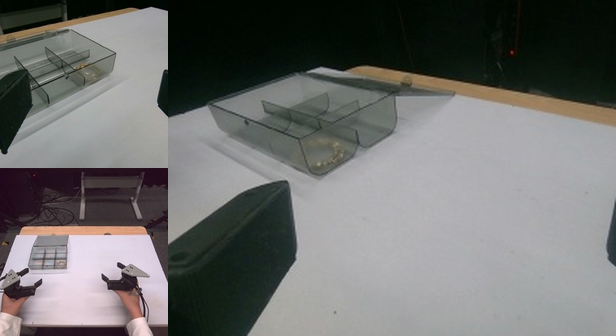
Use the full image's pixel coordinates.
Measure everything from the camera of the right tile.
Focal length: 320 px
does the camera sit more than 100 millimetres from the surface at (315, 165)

yes

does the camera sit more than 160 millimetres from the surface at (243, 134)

yes

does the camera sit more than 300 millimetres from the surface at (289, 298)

no

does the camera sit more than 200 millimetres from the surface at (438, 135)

yes

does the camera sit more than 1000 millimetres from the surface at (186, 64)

no

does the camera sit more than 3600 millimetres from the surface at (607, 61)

no

